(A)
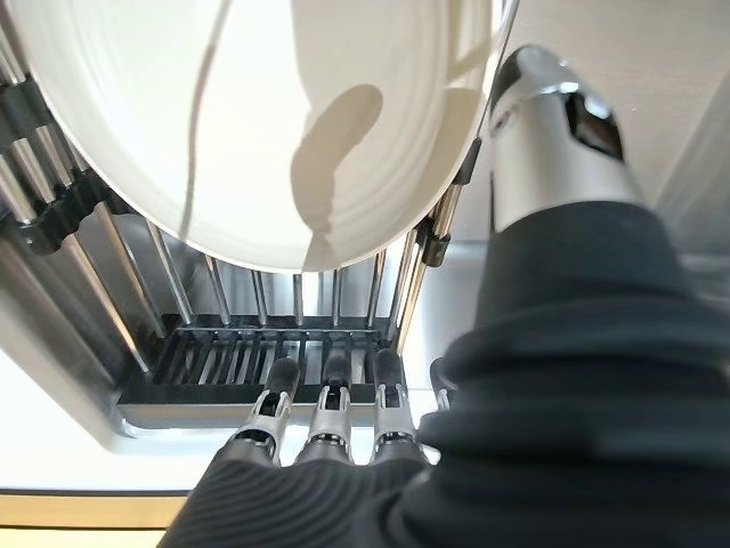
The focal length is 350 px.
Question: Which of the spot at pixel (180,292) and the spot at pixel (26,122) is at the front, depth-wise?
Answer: The spot at pixel (26,122).

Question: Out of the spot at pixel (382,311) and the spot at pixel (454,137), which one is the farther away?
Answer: The spot at pixel (382,311).

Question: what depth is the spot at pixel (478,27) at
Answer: Around 4.4 in.

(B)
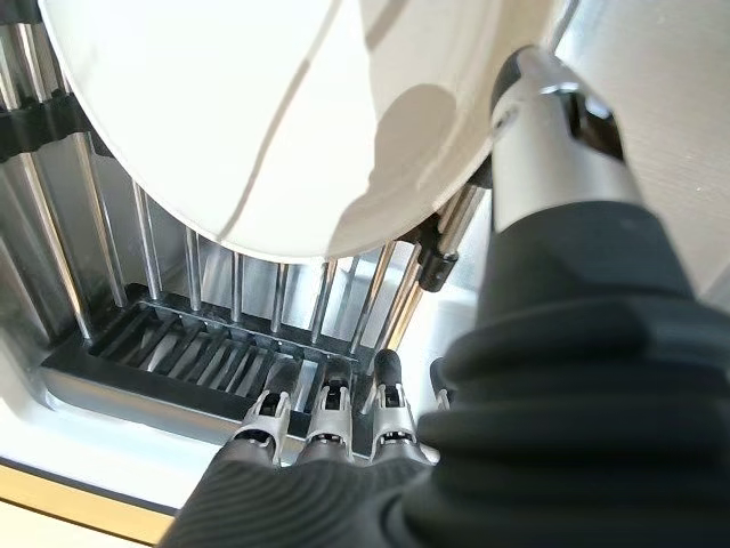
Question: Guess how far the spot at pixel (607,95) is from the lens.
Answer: Around 11.4 in.

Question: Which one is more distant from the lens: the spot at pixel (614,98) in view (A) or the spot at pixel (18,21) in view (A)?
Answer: The spot at pixel (614,98) in view (A).

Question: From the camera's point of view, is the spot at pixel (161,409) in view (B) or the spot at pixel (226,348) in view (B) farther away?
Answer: The spot at pixel (226,348) in view (B).

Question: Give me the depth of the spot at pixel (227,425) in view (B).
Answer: Around 8.4 in.

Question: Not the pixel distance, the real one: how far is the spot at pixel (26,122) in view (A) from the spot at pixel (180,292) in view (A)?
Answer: Around 6.2 in.

